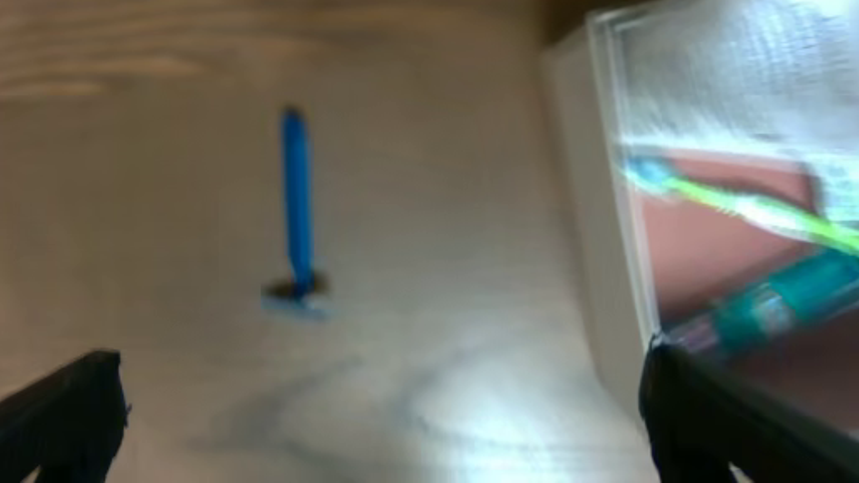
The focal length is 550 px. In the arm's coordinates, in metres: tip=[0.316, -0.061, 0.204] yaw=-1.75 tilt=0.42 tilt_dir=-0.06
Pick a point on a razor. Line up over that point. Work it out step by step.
Razor: at (296, 208)
Spot straight below the gripper: (389, 227)
Error right in the image ≈ -0.055 m
Error up in the image ≈ 0.010 m
Image right, in the arm's axes = (cos(yaw), sin(yaw)) = (cos(-1.75), sin(-1.75)) = (-0.178, -0.984)
Image up, in the arm's axes = (-sin(yaw), cos(yaw)) = (0.984, -0.178)
Move = error right * image right + error up * image up = -0.055 * (-0.178, -0.984) + 0.010 * (0.984, -0.178) = (0.020, 0.052) m
New position = tip + move = (0.316, -0.061) + (0.020, 0.052) = (0.336, -0.009) m
Distance to move = sqrt(0.020^2 + 0.052^2) = 0.056 m
Lined up before the move (within 0.02 m)? 0.056 >= 0.02, so no
